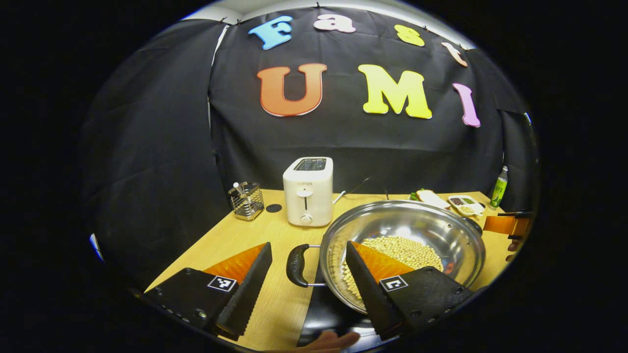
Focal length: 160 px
1. In this picture, how far from the camera is point <396, 103>, in m?
0.582 m
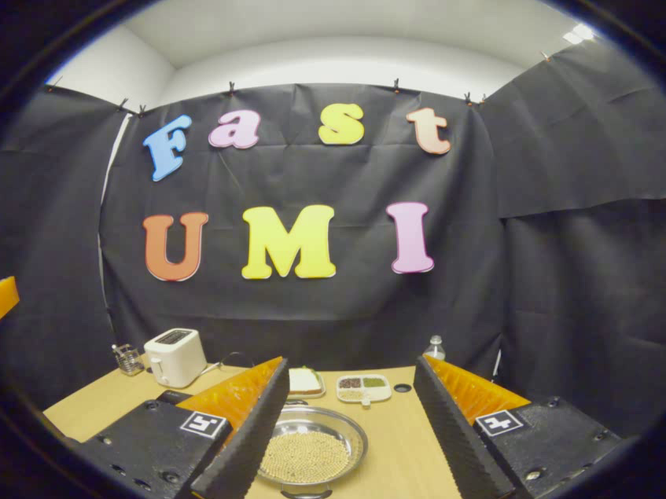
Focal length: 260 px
2. In this picture, how far from the camera is point <432, 163>, in m?
1.032 m
